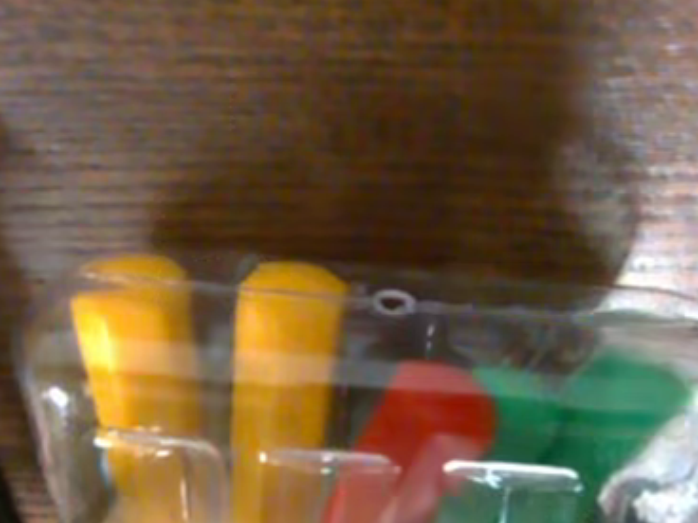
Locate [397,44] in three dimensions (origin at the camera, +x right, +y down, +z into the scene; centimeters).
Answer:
(0.5, -2.2, 6.5)

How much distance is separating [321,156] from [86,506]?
0.156 ft

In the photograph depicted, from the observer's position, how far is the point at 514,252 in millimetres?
75

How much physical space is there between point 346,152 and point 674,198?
0.127 ft

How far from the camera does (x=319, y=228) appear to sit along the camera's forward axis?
0.243 ft

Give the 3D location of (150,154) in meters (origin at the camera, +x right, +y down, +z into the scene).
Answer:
(-0.023, -0.012, 0.070)

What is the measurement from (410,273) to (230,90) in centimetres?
3.0

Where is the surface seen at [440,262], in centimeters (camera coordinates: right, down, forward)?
(1.1, 0.0, 7.5)

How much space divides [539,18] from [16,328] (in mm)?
74

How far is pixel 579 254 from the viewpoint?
0.247 ft

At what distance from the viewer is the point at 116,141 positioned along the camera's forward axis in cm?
7.0

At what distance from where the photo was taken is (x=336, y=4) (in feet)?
0.207

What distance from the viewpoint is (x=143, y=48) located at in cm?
6.5

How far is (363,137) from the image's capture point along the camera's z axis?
69 mm

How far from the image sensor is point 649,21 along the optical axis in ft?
0.209

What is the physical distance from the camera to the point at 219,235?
7.4cm

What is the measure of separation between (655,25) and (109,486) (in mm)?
76

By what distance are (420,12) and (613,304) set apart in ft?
0.137
